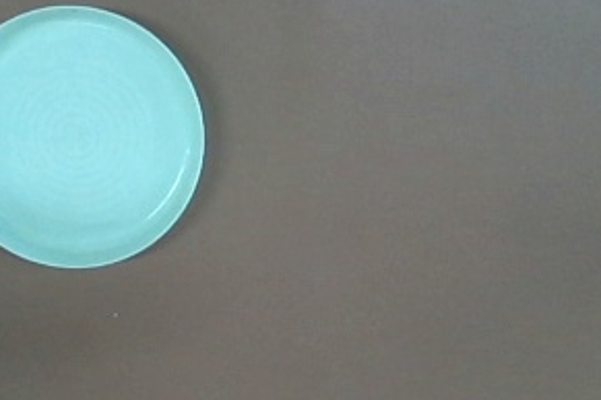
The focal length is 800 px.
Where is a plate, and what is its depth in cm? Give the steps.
Pixel: (71, 112)
Edges: (72, 7), (72, 267)
Size in the image = 267 - 7 = 260 px
Physical size ≈ 18.5 cm
Distance from the camera = focal length × physical size / size in the image = 800 × 18.5 / 260 = 56.9 cm
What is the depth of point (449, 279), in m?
0.580
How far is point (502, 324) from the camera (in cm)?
58.4
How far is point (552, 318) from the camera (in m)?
0.582
